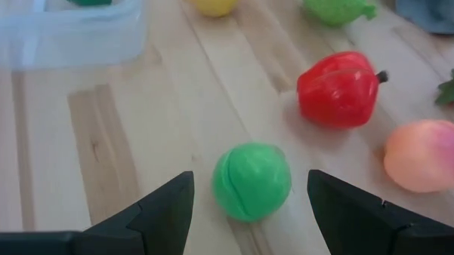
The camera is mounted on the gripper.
Query: Is a leftward move in the image the correct choice for getting from the bright green toy veg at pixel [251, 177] to the peach-coloured toy fruit at pixel [426, 159]?
Result: No
Query: Which way, leftward or rightward in the camera's view, must the peach-coloured toy fruit at pixel [426, 159] be slid to knock into the bright green toy veg?
Result: Leftward
